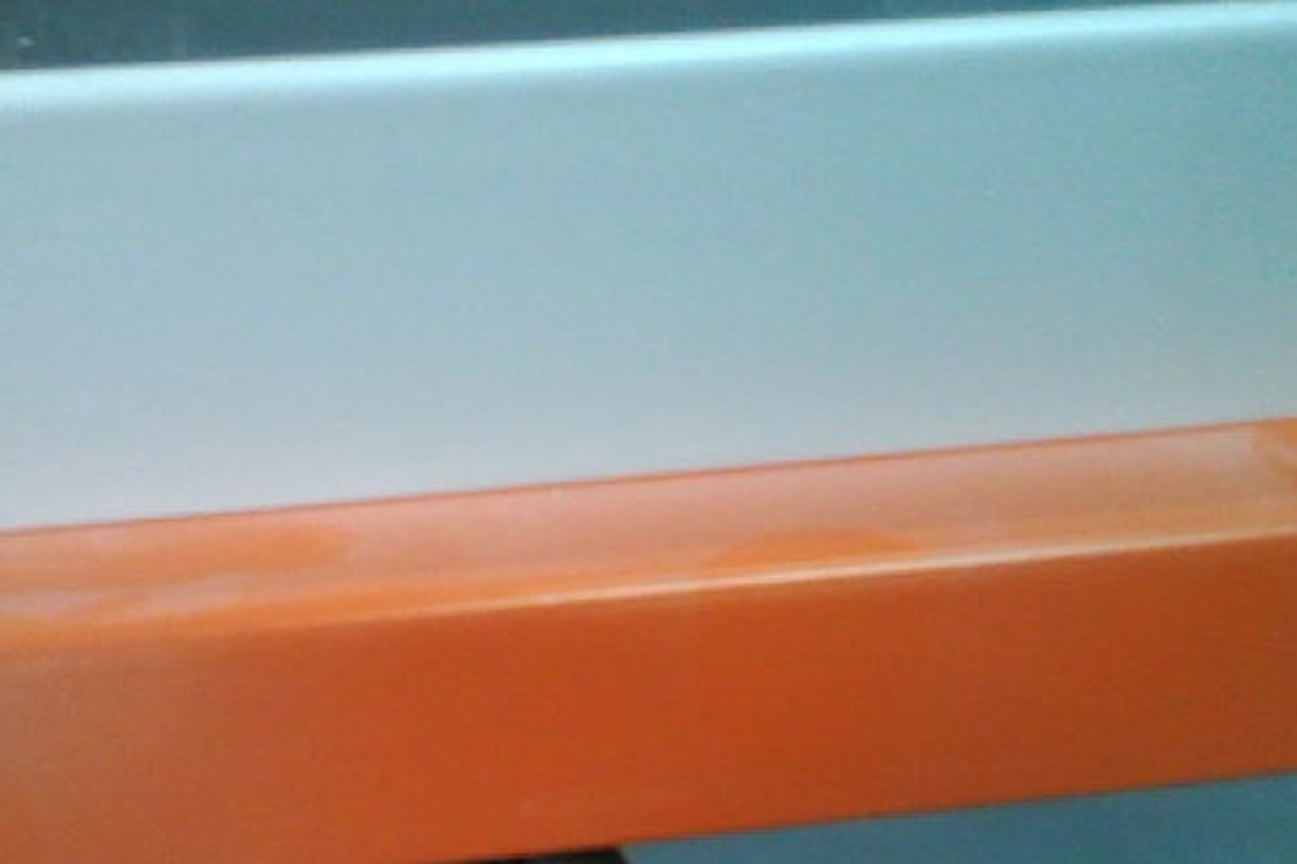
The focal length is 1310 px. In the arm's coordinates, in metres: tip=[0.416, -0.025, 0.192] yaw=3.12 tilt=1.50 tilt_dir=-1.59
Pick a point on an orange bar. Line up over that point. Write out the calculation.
Orange bar: pixel (533, 696)
Going straight down, the gripper lands at: (501, 857)
Error right in the image ≈ 0.003 m
Error up in the image ≈ -0.012 m (measured parallel to the ground, though from here the point appears above the landing spot)
Image right, in the arm's axes = (cos(yaw), sin(yaw)) = (cos(3.12), sin(3.12)) = (-1.000, 0.022)
Image up, in the arm's axes = (-sin(yaw), cos(yaw)) = (-0.022, -1.000)
Move = error right * image right + error up * image up = 0.003 * (-1.000, 0.022) + (-0.012) * (-0.022, -1.000) = (-0.003, 0.012) m
Goal = tip + move = (0.416, -0.025) + (-0.003, 0.012) = (0.413, -0.013) m
Length of the move = sqrt((-0.003)^2 + 0.012^2) = 0.012 m
Lined up already (within 0.02 m)? 0.012 < 0.02, so yes
